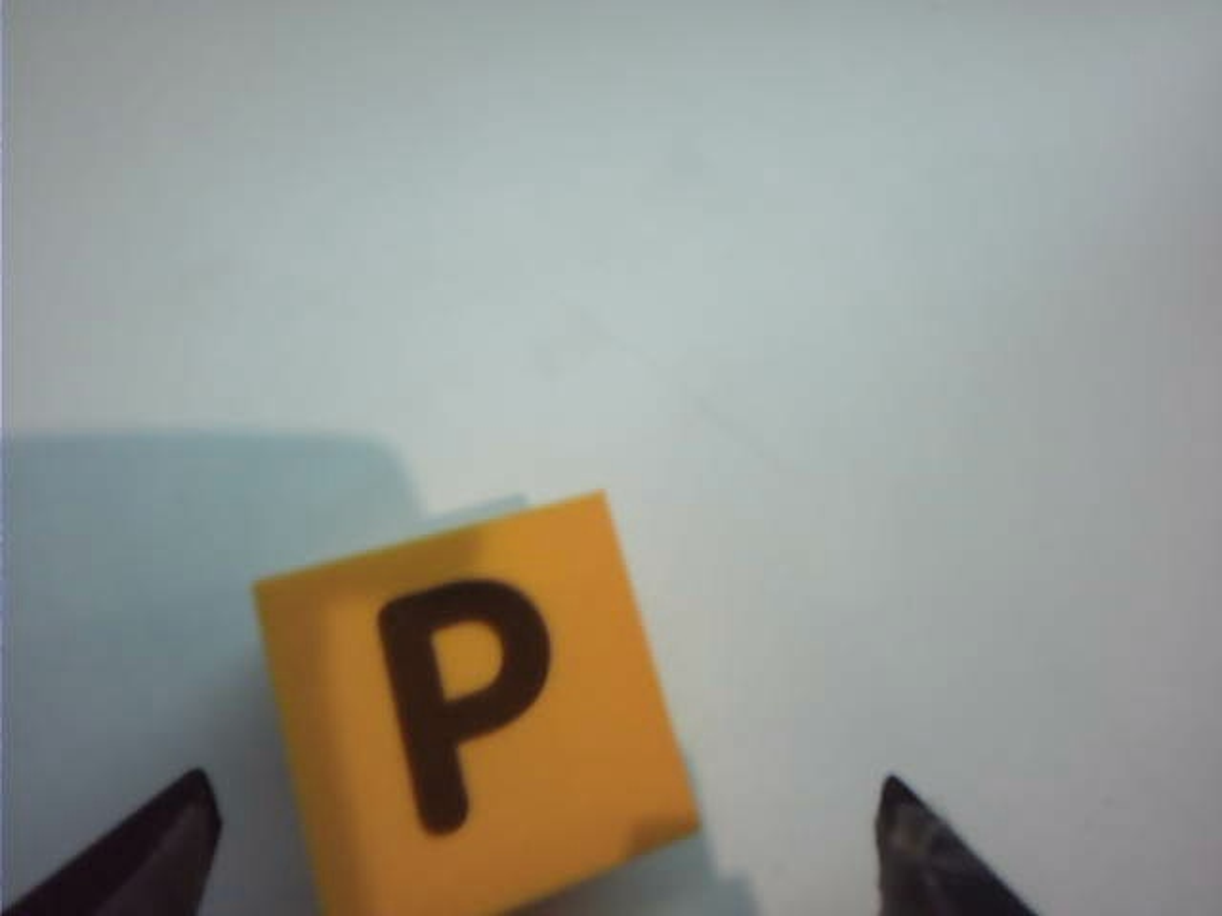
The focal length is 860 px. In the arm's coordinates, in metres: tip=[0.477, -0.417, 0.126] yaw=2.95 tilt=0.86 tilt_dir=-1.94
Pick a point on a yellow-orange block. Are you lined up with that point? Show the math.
Yellow-orange block: pixel (480, 708)
Where the gripper would land, going straight down: (522, 799)
Offset right in the picture: about -0.006 m
Offset up in the picture: about 0.011 m
Picture right, in the arm's axes = (cos(yaw), sin(yaw)) = (cos(2.95), sin(2.95)) = (-0.982, 0.190)
Picture up, in the arm's axes = (-sin(yaw), cos(yaw)) = (-0.190, -0.982)
Move = offset right * picture right + offset up * picture up = -0.006 * (-0.982, 0.190) + 0.011 * (-0.190, -0.982) = (0.004, -0.012) m
New position = tip + move = (0.477, -0.417) + (0.004, -0.012) = (0.481, -0.429) m
Distance to move = sqrt(0.004^2 + (-0.012)^2) = 0.013 m
Lined up (within 0.02 m)? 0.013 < 0.02, so yes
